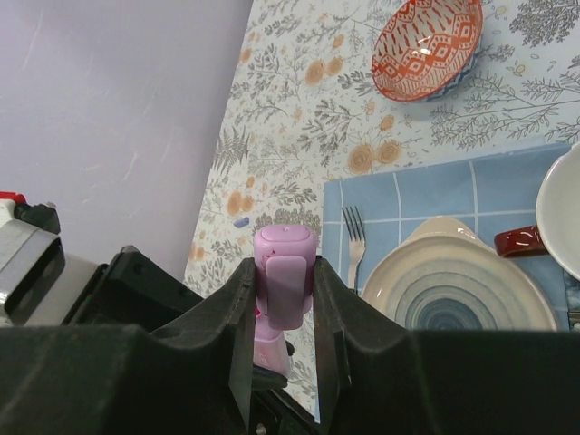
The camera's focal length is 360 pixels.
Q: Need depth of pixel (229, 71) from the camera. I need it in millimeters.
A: Depth: 755 millimeters.
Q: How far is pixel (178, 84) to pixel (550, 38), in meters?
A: Roughly 0.599 meters.
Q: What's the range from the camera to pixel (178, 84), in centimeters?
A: 69.6 centimeters from the camera.
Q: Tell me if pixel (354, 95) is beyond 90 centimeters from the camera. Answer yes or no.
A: No
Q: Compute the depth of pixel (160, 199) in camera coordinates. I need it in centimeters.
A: Looks like 72.5 centimeters.
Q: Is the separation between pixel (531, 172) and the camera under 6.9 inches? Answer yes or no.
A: No
